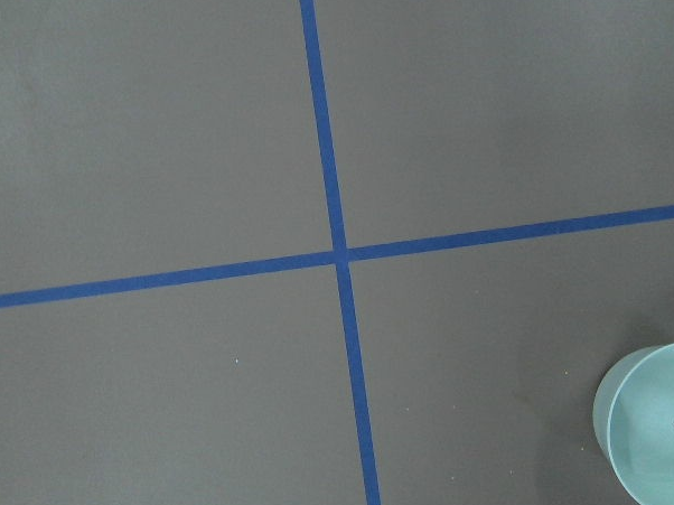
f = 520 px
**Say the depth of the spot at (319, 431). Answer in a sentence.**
The spot at (319, 431) lies at roughly 38.8 cm from the camera.

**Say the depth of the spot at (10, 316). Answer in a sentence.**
The spot at (10, 316) lies at roughly 39.0 cm from the camera.

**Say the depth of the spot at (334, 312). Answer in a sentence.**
The spot at (334, 312) lies at roughly 39.0 cm from the camera.

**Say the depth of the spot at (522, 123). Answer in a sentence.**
The spot at (522, 123) lies at roughly 39.2 cm from the camera.

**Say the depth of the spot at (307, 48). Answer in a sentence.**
The spot at (307, 48) lies at roughly 39.3 cm from the camera.

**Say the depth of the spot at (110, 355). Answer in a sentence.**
The spot at (110, 355) lies at roughly 38.9 cm from the camera.

